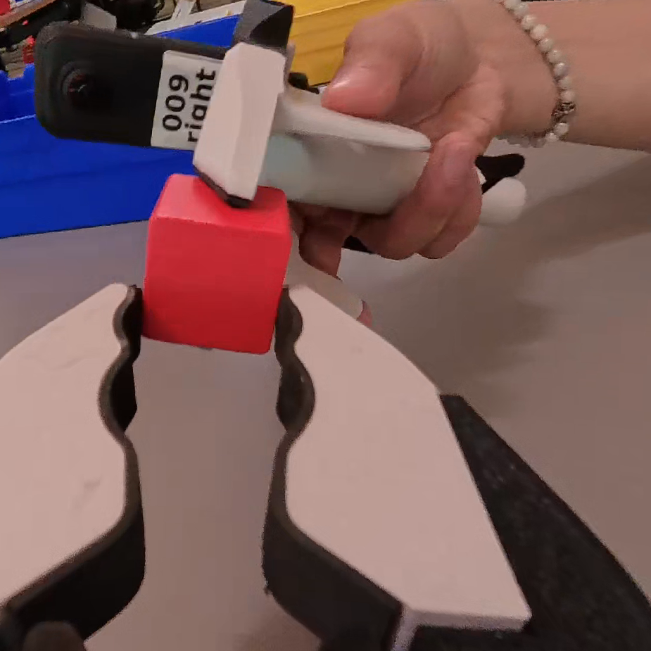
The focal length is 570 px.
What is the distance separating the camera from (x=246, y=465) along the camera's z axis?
248mm

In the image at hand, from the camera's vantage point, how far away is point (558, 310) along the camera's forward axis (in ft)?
1.013

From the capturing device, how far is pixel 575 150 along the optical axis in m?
0.444

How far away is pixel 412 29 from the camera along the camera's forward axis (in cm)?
21.3

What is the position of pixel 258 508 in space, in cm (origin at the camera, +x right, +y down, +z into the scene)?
(-3.0, 7.5, 23.0)

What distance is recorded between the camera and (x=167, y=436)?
266mm

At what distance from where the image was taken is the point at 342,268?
364mm

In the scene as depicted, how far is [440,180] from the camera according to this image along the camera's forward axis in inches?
8.52

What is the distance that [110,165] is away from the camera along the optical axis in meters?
0.420

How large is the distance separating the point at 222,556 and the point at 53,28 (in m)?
0.220

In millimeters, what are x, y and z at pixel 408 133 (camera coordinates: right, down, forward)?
(19, -49, 155)

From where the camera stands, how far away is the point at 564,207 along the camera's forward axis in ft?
1.261

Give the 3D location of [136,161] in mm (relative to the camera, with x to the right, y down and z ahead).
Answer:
(-148, -126, 417)
